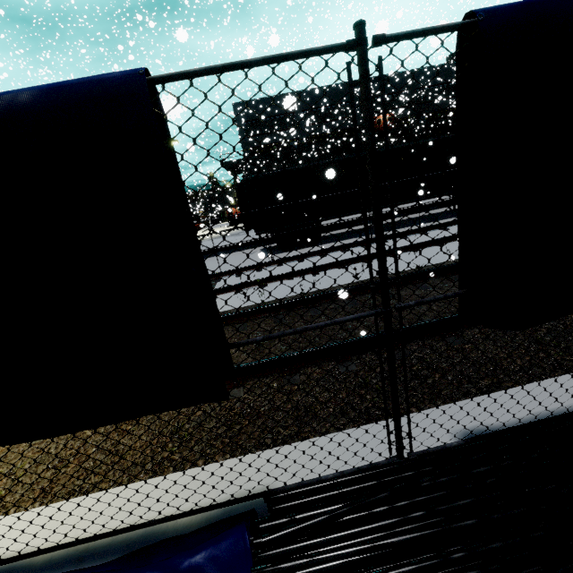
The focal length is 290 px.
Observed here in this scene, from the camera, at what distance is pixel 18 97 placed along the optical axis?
139 cm

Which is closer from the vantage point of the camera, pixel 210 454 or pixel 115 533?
pixel 115 533

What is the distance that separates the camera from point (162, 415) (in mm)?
3596

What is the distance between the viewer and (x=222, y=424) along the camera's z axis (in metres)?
3.32

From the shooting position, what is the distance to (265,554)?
6.35ft

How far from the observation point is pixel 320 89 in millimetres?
38594

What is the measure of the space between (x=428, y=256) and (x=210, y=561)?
25.8ft

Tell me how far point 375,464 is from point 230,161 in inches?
1559

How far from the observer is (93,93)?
1.41 m

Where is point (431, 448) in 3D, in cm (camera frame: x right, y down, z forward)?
(125, 139, 246)

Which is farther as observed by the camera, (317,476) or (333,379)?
(333,379)

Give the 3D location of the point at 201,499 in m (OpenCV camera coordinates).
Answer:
(-0.69, 1.74, 2.35)

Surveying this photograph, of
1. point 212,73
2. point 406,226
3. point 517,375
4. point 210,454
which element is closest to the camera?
point 212,73

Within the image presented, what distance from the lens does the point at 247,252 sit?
56.5 ft

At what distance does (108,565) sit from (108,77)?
3249 millimetres

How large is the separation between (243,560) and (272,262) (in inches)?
339

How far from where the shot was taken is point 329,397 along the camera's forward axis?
3396 mm

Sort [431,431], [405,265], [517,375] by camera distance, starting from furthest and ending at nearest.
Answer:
[405,265] > [517,375] > [431,431]

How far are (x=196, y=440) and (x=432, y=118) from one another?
5093 centimetres

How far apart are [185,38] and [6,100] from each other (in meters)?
3.86

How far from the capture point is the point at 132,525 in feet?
7.68

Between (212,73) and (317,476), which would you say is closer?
(212,73)

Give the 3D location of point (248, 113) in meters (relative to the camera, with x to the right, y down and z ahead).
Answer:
(-5.11, -23.26, 38.47)
